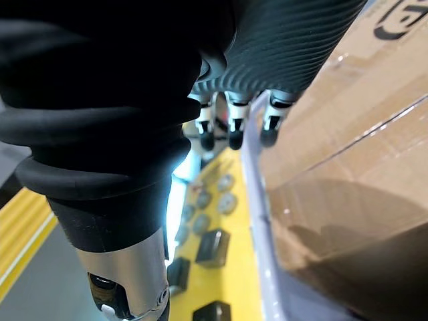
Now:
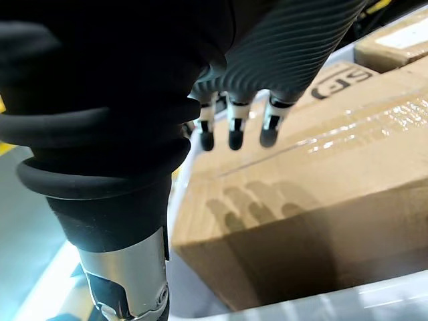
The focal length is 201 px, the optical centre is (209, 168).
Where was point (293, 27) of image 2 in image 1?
on the gripper
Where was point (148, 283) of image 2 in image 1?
on the gripper
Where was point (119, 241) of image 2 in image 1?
on the gripper
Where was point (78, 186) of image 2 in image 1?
on the gripper
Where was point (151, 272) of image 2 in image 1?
on the gripper
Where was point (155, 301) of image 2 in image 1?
on the gripper
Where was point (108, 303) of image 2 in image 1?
on the gripper
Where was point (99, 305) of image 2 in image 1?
on the gripper
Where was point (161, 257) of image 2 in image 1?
on the gripper
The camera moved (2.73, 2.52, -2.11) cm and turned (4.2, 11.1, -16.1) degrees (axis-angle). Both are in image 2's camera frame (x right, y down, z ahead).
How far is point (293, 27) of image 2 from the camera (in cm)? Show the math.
In image 1: it moves with the camera, so can't triangulate
Estimated depth: about 6.2 cm
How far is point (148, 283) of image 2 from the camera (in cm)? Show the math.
In image 1: it moves with the camera, so can't triangulate
Estimated depth: about 8.6 cm
